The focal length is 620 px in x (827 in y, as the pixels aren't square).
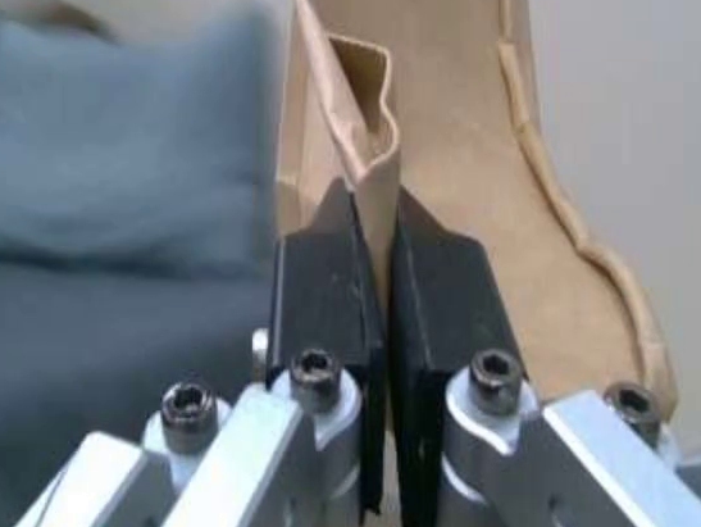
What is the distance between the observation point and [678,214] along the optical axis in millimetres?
863

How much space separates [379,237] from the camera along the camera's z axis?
0.13 metres

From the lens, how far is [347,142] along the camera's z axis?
0.442 ft

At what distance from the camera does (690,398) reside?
0.87 m

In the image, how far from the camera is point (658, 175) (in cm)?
87.4

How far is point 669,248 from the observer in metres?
0.87

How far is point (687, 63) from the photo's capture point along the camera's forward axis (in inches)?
32.90

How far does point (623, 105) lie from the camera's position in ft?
2.93
